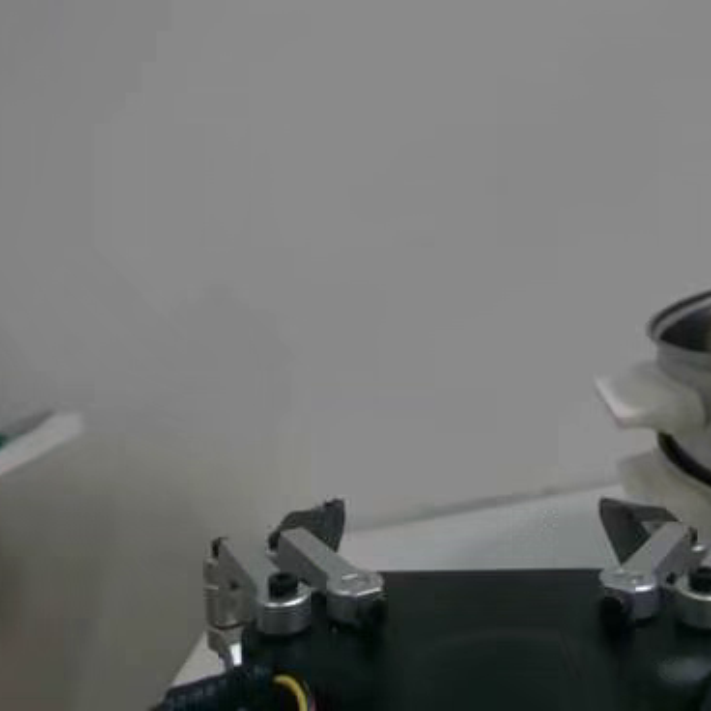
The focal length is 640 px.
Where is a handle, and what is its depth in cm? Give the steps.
Location: (652, 402)
Endpoints: (613, 414), (690, 389)
Apparent size = √((690 − 613)² + (414 − 389)²) = 81 px
Actual size ≈ 4.2 cm
Distance = focal length × actual size ÷ apparent size = 640 × 4.2 ÷ 81 = 33.2 cm
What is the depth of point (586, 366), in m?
0.681
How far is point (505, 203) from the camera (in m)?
0.648
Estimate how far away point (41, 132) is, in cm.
65.8
